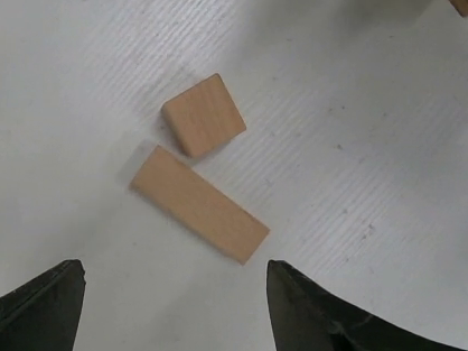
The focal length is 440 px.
Measured across, the block near (165, 181) comes to 2.5 centimetres.
Measured along its longest side, the block near (165, 181) is about 7.4 centimetres.
